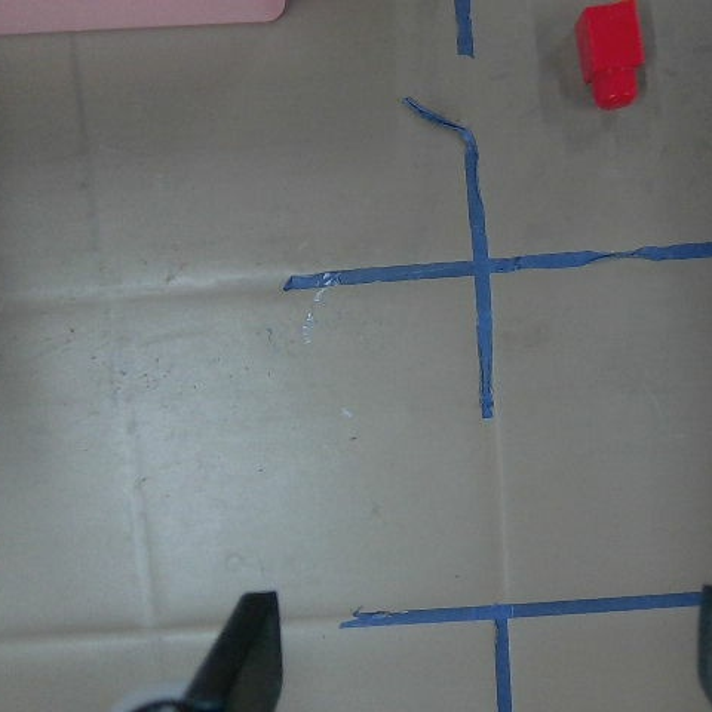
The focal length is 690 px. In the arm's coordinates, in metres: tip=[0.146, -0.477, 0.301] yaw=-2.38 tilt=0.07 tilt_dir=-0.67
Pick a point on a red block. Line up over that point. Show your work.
Red block: pixel (607, 28)
Spot straight below the gripper: (458, 420)
Offset right in the picture ≈ 0.092 m
Offset up in the picture ≈ 0.238 m
Picture right, in the arm's axes = (cos(yaw), sin(yaw)) = (cos(-2.38), sin(-2.38)) = (-0.724, -0.690)
Picture up, in the arm's axes = (-sin(yaw), cos(yaw)) = (0.690, -0.724)
Move = offset right × picture right + offset up × picture up = 0.092 × (-0.724, -0.690) + 0.238 × (0.690, -0.724) = (0.098, -0.236) m
Target = tip + move = (0.146, -0.477) + (0.098, -0.236) = (0.244, -0.713) m
Distance to move = √(0.098² + (-0.236)²) = 0.256 m
Lined up to begin with (within 0.02 m)? 0.256 ≥ 0.02, so no
